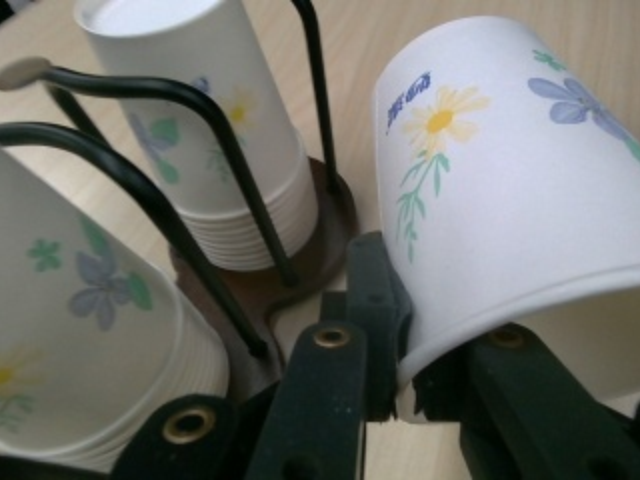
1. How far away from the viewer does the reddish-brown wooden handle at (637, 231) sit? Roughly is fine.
Reddish-brown wooden handle not found.
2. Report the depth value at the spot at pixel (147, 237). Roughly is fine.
Around 11 in.
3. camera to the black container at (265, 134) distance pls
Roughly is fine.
No black container in this image.
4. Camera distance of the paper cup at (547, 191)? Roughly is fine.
Around 3 in.
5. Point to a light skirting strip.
No light skirting strip in view.
